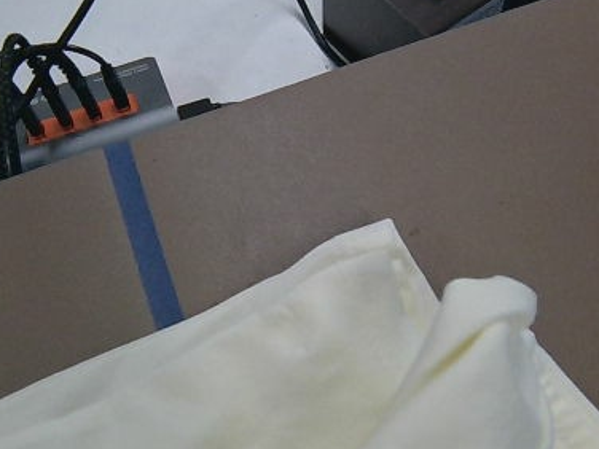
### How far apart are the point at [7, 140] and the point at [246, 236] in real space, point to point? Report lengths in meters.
0.127 meters

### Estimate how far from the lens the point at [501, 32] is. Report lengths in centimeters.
30.4 centimeters

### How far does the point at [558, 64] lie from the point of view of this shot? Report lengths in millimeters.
296 millimeters

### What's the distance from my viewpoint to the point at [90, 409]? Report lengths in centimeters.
22.9 centimeters

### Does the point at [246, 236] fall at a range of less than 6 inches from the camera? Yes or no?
no

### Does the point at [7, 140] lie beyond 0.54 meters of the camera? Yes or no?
no

